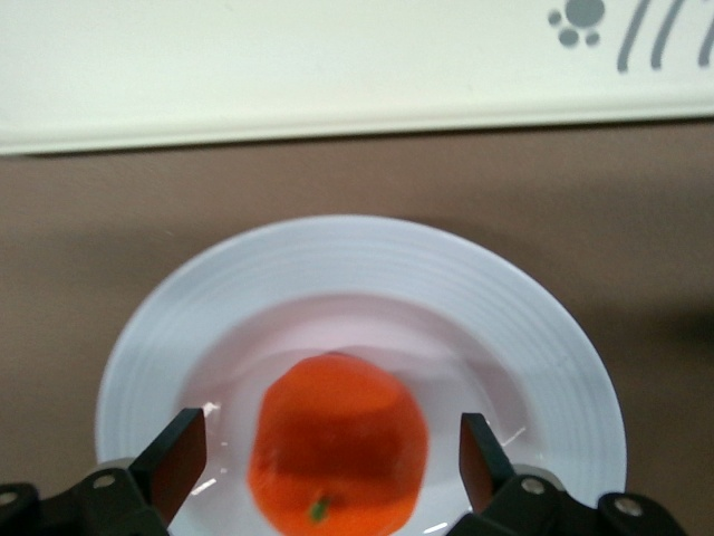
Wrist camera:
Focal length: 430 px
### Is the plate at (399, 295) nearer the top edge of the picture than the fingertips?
yes

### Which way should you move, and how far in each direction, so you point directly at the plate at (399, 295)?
2.5 centimetres right; 5.3 centimetres up

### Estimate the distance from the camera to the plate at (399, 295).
16.6 centimetres

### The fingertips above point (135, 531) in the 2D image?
yes

